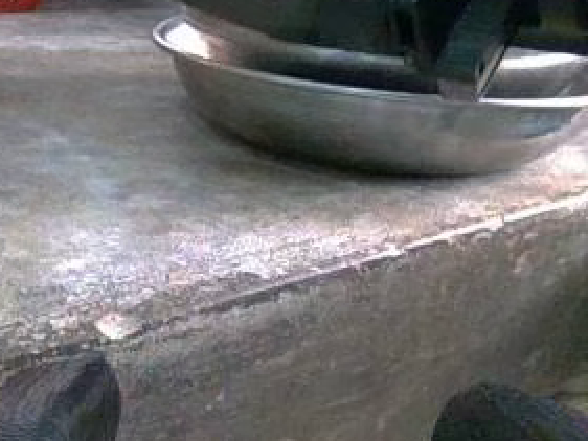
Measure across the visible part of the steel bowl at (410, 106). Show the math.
Physical span ~ 12.7 cm
Edge pixels: (182, 85), (582, 123)
Apparent span = sqrt((582 - 182)**2 + (123 - 85)**2) = 402 px
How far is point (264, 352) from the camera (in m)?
0.20
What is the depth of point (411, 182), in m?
0.26
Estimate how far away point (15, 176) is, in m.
0.24
